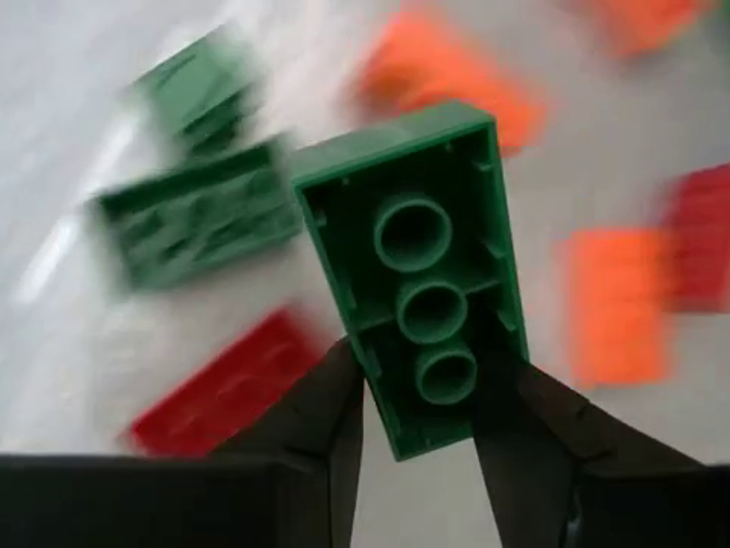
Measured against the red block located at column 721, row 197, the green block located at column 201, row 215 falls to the left in the image.
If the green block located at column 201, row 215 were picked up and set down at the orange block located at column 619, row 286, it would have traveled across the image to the right.
